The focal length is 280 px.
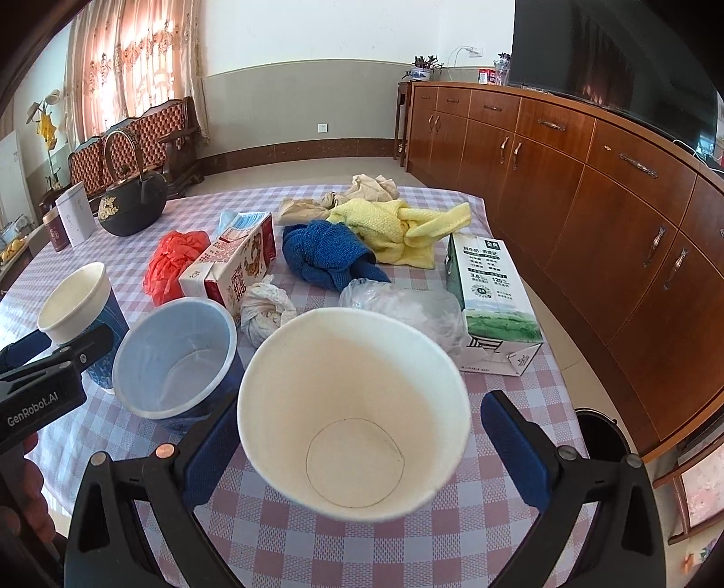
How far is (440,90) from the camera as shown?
1233 millimetres

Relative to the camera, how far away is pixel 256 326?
6.95 inches

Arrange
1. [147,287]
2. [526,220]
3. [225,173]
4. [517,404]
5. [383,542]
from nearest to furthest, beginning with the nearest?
1. [383,542]
2. [517,404]
3. [147,287]
4. [526,220]
5. [225,173]

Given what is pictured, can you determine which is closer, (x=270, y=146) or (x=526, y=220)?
(x=526, y=220)

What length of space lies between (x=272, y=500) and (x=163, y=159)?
7.722 ft

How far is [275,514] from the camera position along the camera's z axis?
10.9cm

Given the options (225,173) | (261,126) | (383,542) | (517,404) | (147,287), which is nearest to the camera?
(383,542)

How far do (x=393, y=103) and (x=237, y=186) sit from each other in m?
1.543

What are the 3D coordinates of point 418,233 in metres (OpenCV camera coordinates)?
(0.047, -0.070, 0.236)

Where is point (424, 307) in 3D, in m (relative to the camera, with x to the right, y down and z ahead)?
(0.031, -0.002, 0.144)

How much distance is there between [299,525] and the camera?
106 mm

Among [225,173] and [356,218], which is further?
[225,173]

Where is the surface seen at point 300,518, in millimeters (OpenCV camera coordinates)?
(-33, 104, 109)

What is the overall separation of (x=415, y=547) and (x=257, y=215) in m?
0.278

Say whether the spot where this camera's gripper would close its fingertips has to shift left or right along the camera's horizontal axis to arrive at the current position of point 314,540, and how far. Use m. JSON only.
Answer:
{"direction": "left", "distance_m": 0.026}

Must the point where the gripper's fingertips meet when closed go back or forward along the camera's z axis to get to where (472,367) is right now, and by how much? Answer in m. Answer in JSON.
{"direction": "forward", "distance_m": 0.042}

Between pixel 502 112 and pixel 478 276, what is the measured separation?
3.874ft

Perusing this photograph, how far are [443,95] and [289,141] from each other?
1.450 m

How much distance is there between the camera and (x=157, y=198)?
13.27 inches

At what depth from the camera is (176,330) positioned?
155 mm

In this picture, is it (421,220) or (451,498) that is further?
(421,220)

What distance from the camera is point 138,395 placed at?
116mm

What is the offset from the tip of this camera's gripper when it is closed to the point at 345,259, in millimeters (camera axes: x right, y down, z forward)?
(-16, -76, 76)

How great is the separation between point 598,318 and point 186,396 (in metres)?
1.006

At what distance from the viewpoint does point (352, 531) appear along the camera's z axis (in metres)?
0.105

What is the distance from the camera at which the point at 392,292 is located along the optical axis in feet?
0.517

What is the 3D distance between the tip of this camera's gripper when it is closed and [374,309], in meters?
0.047
